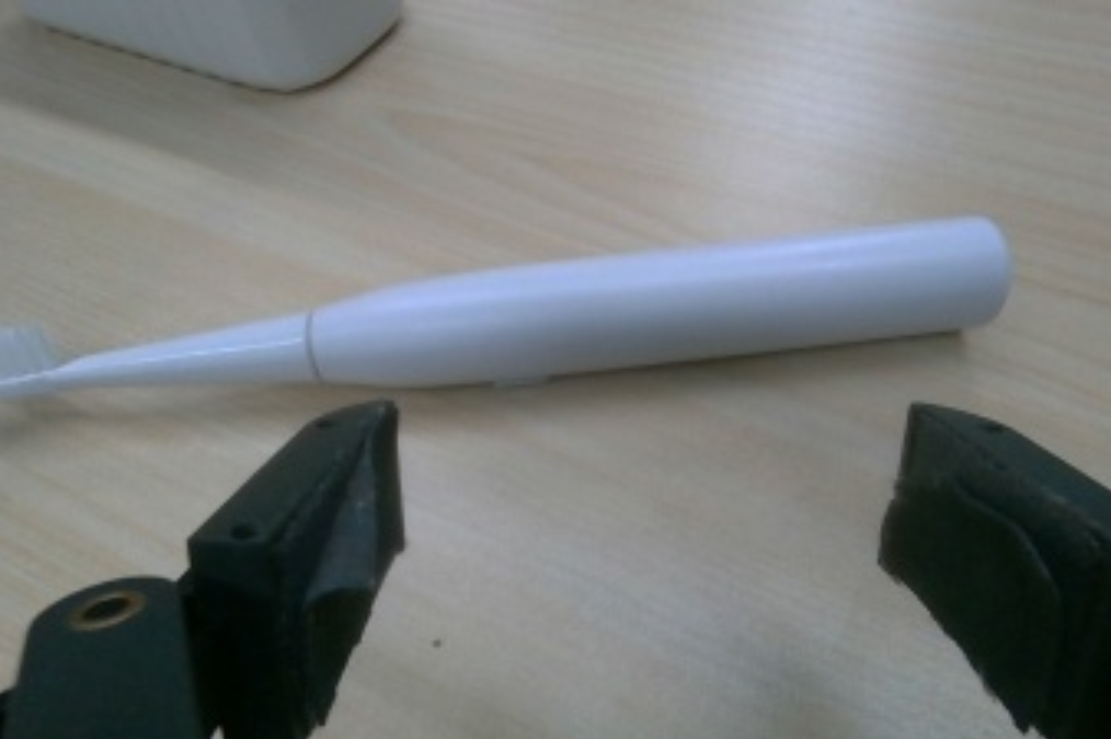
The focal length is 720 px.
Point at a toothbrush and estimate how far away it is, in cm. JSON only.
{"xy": [527, 323], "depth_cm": 15.0}
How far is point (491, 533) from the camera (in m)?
0.142
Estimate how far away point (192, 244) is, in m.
0.192
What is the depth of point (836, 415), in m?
0.156
